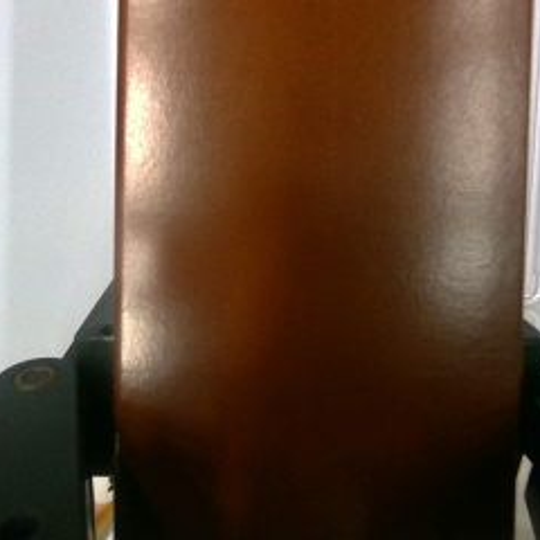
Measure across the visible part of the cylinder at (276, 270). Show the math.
Physical span ≈ 5.7 cm
Opposite edges: (118, 270), (523, 270)
Span in the image = 523 - 118 = 405 px
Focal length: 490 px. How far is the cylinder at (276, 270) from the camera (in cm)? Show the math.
Depth = focal length × physical span / span in the image = 490 × 5.7 / 405 = 6.9 cm
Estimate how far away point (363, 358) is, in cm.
6.9
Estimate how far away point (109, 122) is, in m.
0.187
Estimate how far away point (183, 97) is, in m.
0.066
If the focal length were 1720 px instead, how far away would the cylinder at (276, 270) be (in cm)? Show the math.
Depth = focal length × physical span / span in the image = 1720 × 5.7 / 405 = 24.2 cm
